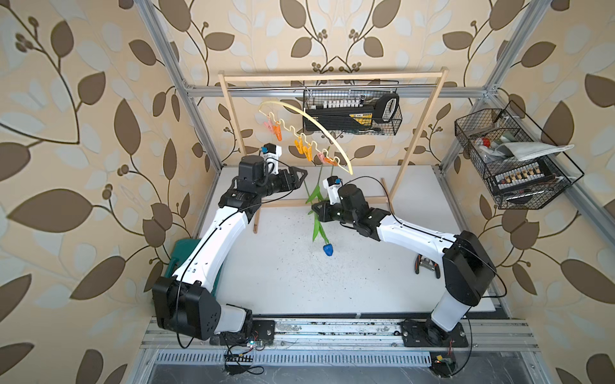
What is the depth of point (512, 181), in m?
0.695
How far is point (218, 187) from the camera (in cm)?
117.0
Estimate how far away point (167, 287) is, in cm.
40.8
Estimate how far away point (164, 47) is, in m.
0.803
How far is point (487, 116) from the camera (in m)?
0.942
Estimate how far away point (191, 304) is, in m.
0.396
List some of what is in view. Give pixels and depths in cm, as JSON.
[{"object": "paint tube set box", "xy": [537, 172], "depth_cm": 66.1}, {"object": "white paper in side basket", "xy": [522, 151], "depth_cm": 65.2}, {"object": "back black wire basket", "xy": [350, 107], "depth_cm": 85.3}, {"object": "side black wire basket", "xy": [520, 167], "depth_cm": 69.9}]
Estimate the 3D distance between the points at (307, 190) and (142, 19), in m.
0.752
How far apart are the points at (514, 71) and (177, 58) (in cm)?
120.6
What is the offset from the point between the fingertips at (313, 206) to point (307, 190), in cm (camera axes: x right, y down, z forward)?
-2.1, -5.8, 1.5
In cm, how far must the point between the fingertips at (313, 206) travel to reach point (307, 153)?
18.9
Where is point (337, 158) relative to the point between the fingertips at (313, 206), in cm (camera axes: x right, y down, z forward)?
7.8, -16.2, -8.9
